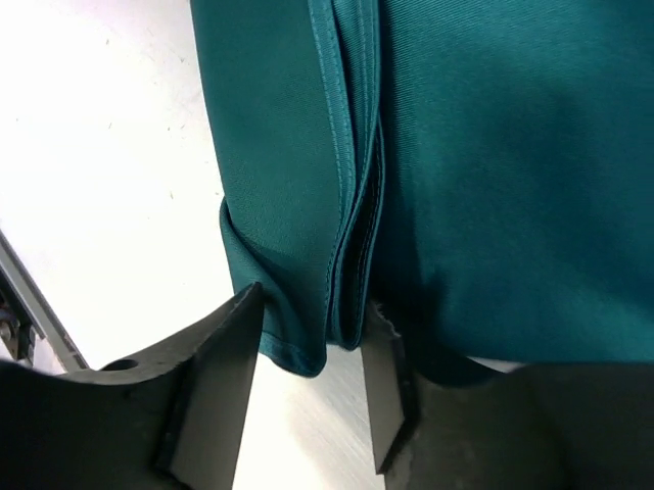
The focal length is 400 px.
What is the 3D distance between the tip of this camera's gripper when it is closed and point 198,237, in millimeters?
86

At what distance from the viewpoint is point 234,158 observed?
0.502 feet

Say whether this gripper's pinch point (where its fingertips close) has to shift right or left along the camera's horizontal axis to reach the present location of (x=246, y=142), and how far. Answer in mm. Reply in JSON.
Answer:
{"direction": "left", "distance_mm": 24}

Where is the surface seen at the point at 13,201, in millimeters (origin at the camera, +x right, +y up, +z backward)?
(-282, 45, -355)

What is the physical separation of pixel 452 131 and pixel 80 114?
24.5 cm

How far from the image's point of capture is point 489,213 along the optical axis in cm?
11.5

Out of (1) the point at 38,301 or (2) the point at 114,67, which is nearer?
(2) the point at 114,67

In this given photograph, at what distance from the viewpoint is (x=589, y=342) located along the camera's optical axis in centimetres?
10.6

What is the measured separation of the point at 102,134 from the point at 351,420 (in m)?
0.218

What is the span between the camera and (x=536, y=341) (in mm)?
115

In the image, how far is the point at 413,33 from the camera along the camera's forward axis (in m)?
0.116

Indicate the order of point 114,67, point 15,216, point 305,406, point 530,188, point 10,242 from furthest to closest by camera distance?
point 10,242
point 15,216
point 114,67
point 305,406
point 530,188

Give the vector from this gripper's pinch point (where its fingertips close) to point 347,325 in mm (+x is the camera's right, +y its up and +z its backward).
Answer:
(14, -10, 6)

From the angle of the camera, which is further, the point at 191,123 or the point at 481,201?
the point at 191,123

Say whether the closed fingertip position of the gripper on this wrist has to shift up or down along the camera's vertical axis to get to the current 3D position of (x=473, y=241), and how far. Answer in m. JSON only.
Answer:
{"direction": "up", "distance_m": 0.019}

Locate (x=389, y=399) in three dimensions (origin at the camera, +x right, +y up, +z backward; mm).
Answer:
(14, -33, -88)

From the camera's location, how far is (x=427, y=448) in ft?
0.196

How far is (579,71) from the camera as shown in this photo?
0.315 feet

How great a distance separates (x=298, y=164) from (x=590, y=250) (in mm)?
91

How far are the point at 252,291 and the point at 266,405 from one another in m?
0.091

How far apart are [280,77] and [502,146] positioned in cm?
7.7

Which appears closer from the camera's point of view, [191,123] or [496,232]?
[496,232]

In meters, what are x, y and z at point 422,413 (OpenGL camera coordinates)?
(0.014, -0.025, -0.060)

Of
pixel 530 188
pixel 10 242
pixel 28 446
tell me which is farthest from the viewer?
pixel 10 242

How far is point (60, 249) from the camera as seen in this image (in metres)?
0.314

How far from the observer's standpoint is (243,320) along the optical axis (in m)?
0.121

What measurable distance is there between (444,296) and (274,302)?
0.203ft
